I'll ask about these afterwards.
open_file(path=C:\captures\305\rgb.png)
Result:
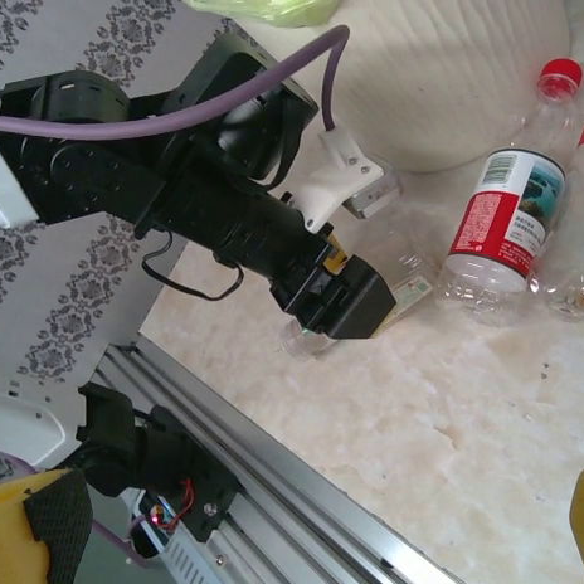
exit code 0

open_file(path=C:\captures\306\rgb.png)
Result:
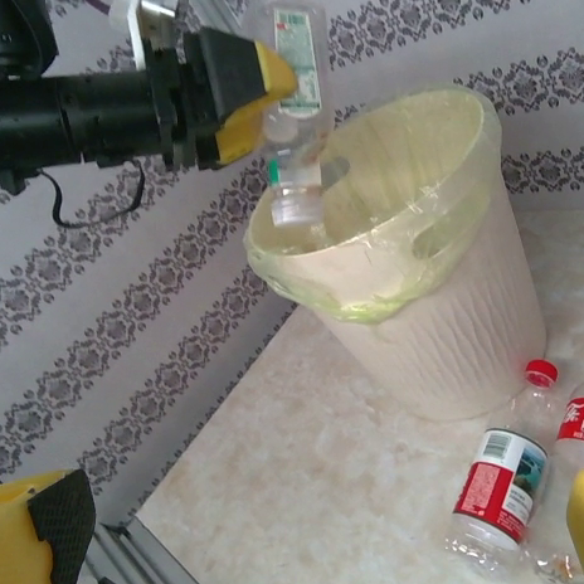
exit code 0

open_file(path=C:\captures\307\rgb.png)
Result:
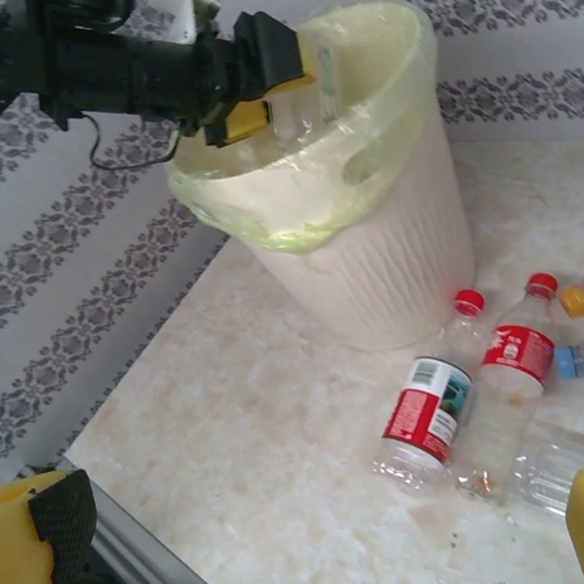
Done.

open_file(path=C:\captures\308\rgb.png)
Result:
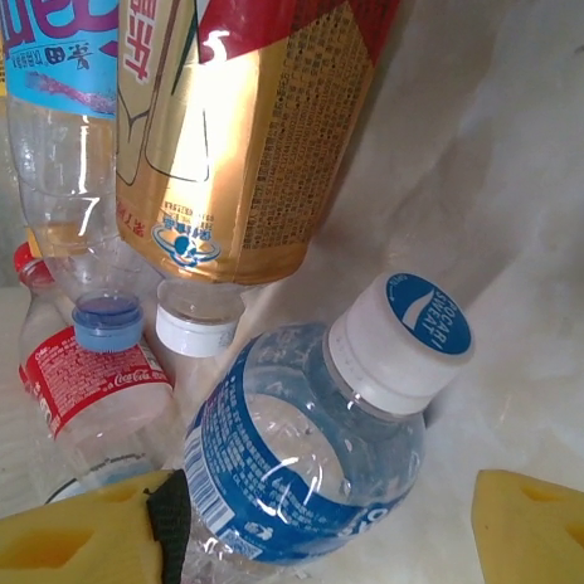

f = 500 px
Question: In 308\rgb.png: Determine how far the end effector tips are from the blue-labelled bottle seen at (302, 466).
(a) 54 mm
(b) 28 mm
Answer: b

